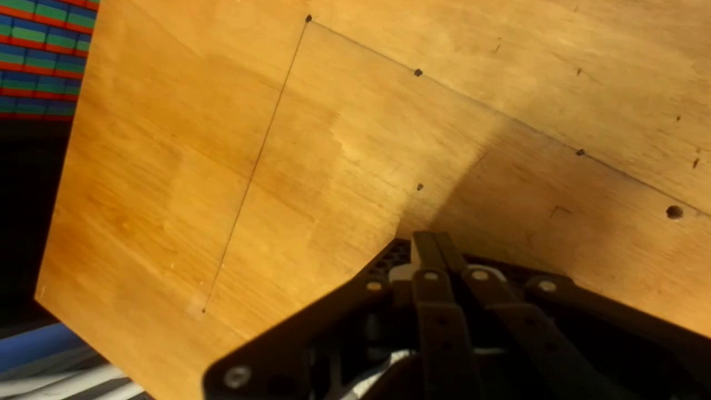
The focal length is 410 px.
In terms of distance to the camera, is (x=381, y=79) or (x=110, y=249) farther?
(x=110, y=249)

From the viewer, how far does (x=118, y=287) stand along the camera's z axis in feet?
1.52

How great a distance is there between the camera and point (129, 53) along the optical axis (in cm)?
39.9

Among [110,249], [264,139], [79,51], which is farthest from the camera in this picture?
[79,51]

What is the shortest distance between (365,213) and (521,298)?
0.22 m

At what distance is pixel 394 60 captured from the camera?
31.1cm

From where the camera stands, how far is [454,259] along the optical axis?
0.488ft

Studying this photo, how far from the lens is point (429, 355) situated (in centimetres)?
8.5

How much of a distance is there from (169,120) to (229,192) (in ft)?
0.31

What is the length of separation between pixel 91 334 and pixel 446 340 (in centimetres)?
54.6

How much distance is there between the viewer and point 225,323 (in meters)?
0.42

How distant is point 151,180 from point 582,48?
0.40 meters

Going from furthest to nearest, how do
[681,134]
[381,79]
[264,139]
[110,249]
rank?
[110,249] > [264,139] > [381,79] > [681,134]

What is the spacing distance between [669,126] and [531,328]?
0.24 meters

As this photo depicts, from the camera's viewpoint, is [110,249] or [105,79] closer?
[105,79]

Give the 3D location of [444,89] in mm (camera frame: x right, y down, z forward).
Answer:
(65, -83, 302)

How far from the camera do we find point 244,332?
411mm

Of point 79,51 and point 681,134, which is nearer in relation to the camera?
point 681,134

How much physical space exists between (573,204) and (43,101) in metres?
0.80

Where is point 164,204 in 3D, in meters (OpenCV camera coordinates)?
(-0.198, 0.002, 0.418)

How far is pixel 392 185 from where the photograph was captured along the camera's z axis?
32.9 cm

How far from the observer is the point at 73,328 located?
0.51m

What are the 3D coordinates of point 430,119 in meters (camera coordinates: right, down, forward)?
(0.056, -0.063, 0.309)
